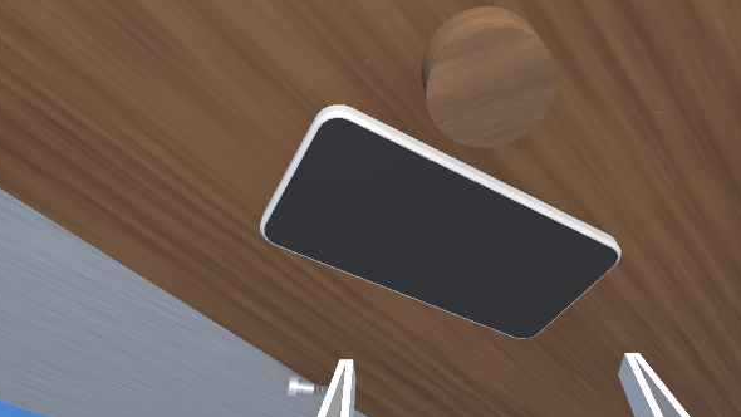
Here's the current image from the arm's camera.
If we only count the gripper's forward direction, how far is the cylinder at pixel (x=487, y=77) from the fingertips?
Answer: 8.2 centimeters
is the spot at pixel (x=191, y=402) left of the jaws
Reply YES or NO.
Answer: YES
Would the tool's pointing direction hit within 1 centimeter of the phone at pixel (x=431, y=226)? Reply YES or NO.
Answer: NO
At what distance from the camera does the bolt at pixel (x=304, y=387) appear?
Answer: 28.7 centimeters
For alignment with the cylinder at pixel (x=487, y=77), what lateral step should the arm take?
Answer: 0.8 centimeters right
